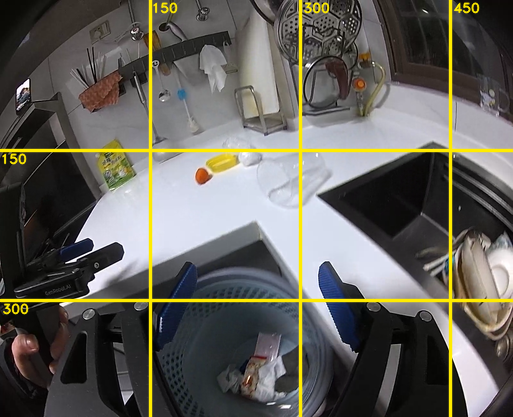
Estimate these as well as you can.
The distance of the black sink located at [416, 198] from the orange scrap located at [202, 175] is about 52.0 cm.
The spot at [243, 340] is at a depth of 41.7 cm.
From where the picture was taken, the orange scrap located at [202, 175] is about 39.8 cm away.
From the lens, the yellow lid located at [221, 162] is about 45.7 cm away.
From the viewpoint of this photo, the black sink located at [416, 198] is 37.4 cm away.
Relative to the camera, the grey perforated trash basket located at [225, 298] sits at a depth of 32.5 cm.
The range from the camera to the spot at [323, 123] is 56.1 cm.
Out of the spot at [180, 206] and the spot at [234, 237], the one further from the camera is the spot at [180, 206].
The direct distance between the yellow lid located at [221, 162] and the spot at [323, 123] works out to 36.2 cm.
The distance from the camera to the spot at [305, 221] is 24.4 cm.
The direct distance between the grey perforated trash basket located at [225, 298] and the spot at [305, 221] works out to 19.8 cm.
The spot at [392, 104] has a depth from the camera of 46.4 cm.
